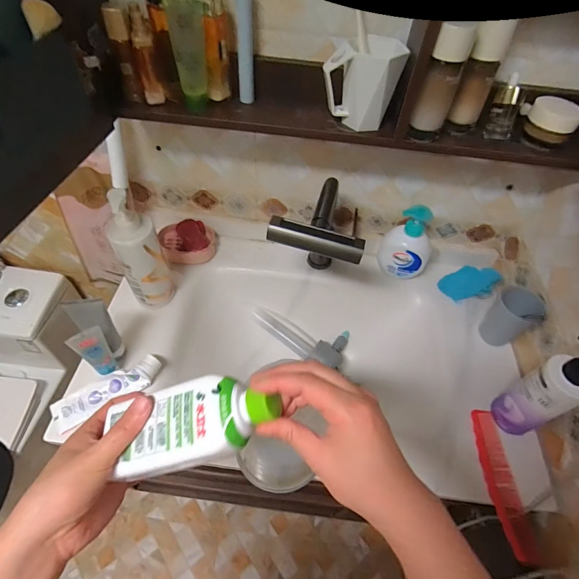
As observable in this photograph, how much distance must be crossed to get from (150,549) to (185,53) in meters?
1.34

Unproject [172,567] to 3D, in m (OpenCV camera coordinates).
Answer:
(-0.360, 0.854, 1.129)

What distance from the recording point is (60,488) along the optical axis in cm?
27.2

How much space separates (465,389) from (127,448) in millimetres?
578

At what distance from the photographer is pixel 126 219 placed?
0.58m

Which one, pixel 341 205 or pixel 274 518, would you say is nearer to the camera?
pixel 341 205

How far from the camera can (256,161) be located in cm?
71.4

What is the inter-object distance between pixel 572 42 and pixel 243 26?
1.491 ft

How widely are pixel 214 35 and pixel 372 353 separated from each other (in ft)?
2.11

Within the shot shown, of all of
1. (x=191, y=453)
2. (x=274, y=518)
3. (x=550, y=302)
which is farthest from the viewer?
(x=274, y=518)

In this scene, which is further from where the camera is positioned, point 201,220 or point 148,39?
point 201,220

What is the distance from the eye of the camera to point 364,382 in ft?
2.65

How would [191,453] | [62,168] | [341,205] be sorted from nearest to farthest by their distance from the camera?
[191,453] < [62,168] < [341,205]

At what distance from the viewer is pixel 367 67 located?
48.2 cm

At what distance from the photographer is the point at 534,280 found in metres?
0.68

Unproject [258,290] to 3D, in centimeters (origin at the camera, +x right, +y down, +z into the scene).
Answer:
(-7.0, 0.2, 82.3)

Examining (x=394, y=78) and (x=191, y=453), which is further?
(x=394, y=78)

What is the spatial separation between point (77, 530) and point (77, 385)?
1.332 feet

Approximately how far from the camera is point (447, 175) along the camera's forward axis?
689 millimetres

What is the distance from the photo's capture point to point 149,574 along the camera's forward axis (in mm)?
1110

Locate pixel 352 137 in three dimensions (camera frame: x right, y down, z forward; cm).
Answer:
(9.5, -22.9, 55.2)

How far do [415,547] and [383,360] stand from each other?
559mm

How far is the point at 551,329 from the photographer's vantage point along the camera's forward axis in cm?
62.1
